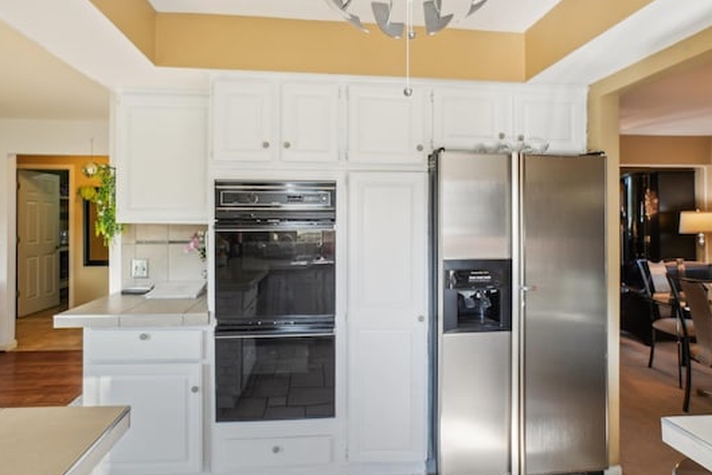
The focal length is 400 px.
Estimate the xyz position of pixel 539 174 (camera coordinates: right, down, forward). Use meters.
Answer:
(0.98, -0.34, 2.14)

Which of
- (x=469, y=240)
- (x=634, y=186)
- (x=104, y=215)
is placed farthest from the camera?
(x=634, y=186)

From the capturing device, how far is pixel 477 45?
7.70 feet

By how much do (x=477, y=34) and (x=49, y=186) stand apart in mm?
6604

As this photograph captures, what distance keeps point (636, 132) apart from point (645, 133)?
168 millimetres

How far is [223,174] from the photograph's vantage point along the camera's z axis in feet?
7.19

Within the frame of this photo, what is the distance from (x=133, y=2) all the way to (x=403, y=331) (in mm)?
2180

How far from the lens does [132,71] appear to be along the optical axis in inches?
85.6

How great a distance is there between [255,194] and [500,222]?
133 centimetres

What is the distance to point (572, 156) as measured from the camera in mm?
2164

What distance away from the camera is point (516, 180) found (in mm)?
2131

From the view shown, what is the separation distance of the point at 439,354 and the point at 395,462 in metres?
0.72

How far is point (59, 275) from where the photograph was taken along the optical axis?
6.50 meters

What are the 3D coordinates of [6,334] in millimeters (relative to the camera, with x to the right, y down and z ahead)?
(-3722, 1023, 4252)

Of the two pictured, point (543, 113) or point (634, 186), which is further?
point (634, 186)

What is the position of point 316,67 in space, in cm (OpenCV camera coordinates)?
(-22, -96, 223)

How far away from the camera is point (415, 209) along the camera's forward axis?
2.29 metres

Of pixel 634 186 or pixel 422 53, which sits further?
pixel 634 186

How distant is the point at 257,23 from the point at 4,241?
12.9 ft

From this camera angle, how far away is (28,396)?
3274 millimetres

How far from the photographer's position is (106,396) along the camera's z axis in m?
2.12

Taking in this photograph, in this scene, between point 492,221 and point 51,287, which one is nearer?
point 492,221

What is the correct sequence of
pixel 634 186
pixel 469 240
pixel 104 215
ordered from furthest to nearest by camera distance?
pixel 634 186, pixel 104 215, pixel 469 240
